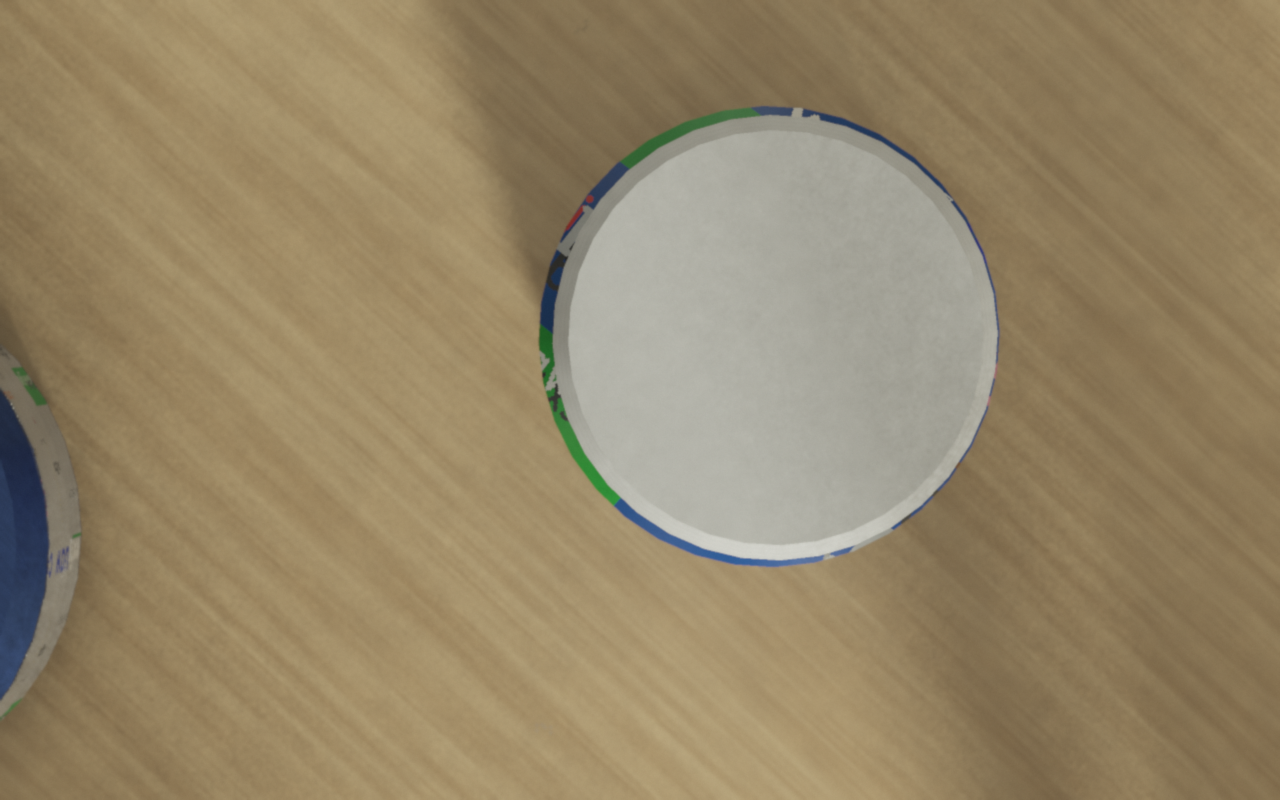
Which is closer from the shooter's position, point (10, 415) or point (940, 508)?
point (10, 415)

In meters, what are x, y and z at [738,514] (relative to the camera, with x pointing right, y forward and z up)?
(0.012, 0.372, -0.014)

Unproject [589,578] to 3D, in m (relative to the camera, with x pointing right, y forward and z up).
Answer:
(-0.008, 0.485, -0.029)

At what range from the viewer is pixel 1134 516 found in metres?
0.485

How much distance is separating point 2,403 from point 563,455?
0.090 m

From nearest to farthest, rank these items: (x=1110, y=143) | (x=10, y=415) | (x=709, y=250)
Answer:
1. (x=709, y=250)
2. (x=10, y=415)
3. (x=1110, y=143)

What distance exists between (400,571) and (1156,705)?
0.125 m

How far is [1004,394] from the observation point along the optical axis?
48.4cm

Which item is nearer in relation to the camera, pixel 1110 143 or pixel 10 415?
pixel 10 415

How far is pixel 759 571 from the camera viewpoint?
48.5 cm

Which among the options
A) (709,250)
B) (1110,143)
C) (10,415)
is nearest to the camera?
(709,250)

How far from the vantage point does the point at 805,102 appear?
0.483 meters

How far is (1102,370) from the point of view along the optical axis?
48.4 cm

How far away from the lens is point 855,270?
0.371 metres

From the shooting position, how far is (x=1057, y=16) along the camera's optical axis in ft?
1.582

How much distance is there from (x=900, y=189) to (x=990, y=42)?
4.65 inches

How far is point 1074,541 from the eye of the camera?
485 millimetres

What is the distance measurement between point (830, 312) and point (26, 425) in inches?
5.76

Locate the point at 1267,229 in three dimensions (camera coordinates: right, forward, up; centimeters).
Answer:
(10.2, 48.3, 2.8)

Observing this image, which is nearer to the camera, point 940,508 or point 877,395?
point 877,395

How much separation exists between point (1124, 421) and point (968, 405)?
0.388ft

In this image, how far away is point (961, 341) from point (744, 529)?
3.6 cm

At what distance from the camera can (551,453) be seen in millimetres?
484
